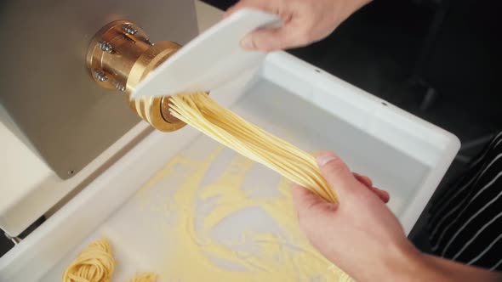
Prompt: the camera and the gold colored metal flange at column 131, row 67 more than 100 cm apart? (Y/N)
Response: N.

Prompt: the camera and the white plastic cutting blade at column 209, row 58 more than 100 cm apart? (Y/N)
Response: N.

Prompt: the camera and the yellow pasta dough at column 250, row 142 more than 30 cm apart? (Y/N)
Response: Y.

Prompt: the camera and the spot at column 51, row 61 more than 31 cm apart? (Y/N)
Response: Y.

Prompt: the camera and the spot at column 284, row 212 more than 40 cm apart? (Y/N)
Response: Y.

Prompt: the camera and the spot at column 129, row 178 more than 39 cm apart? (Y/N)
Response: Y.

